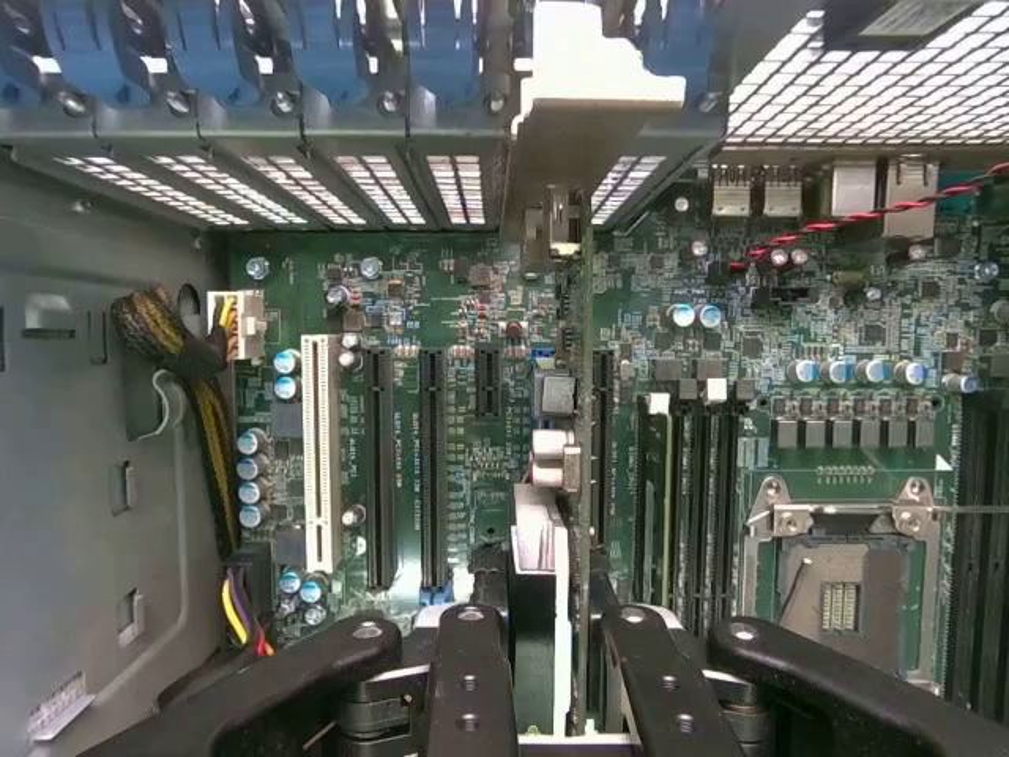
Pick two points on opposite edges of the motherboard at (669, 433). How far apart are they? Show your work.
True span ~ 28.3 cm
Edges: (239, 427), (989, 439)
Apparent span = sqrt((989 - 239)**2 + (439 - 427)**2) = 750 px
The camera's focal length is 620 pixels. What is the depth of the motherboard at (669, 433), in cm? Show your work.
Distance from the camera = focal length * true span / apparent span = 620 * 28.3 / 750 = 23.4 cm
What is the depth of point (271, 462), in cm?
23.1
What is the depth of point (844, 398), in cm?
23.2
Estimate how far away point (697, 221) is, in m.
0.225
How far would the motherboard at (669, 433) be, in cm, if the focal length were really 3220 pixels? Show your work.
Distance from the camera = focal length * true span / apparent span = 3220 * 28.3 / 750 = 121.5 cm
